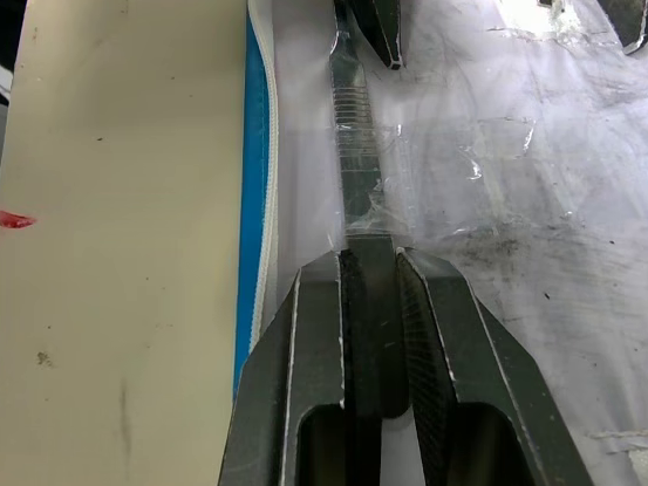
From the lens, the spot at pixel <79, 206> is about 0.106m away.
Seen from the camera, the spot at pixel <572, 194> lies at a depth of 0.107m.
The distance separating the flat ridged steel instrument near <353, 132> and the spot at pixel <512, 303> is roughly 0.054m.
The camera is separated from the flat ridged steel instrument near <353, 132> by 0.113m.
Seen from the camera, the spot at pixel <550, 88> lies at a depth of 0.118m.
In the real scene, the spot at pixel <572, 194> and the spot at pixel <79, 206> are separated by 0.115m, point to point.
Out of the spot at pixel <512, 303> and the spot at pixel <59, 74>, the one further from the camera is the spot at pixel <59, 74>.
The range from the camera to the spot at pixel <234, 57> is 0.120m.
